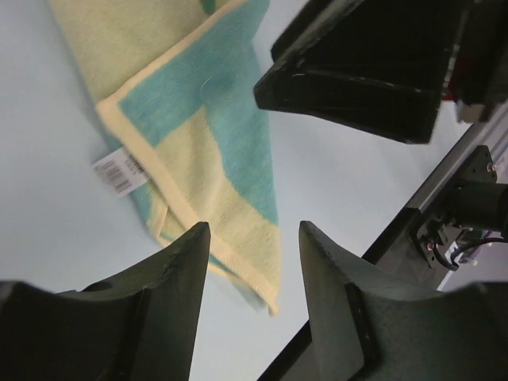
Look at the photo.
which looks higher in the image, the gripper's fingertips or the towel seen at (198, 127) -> the towel seen at (198, 127)
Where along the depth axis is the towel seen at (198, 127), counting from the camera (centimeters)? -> 25.0 centimetres
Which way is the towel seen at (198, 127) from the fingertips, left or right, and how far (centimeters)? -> left 4.4 centimetres
